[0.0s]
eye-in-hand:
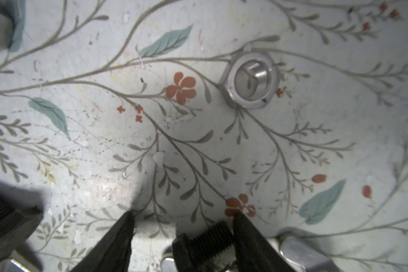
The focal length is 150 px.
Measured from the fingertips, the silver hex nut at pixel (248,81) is 8.5 centimeters away.
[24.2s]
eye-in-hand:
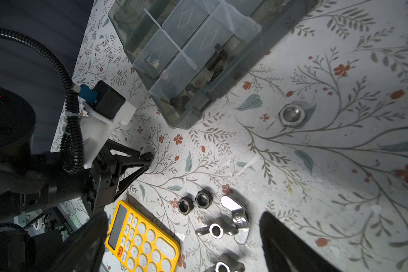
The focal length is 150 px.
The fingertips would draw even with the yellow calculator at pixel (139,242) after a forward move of 8.6 centimeters.
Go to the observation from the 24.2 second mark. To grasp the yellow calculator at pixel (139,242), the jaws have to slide left.
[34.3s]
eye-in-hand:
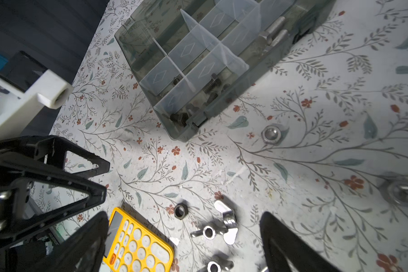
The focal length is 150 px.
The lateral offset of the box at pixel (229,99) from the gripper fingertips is 7.5 centimeters right.
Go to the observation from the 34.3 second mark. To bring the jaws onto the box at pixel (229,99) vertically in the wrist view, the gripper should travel 2.2 centimeters up.
